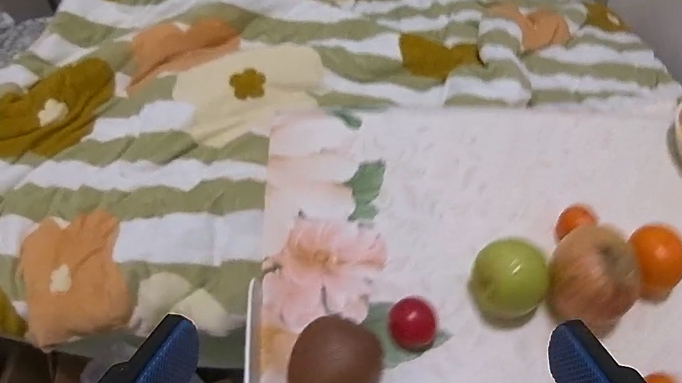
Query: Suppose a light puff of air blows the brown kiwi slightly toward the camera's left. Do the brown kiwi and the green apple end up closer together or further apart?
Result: further apart
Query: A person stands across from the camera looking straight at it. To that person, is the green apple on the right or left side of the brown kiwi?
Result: left
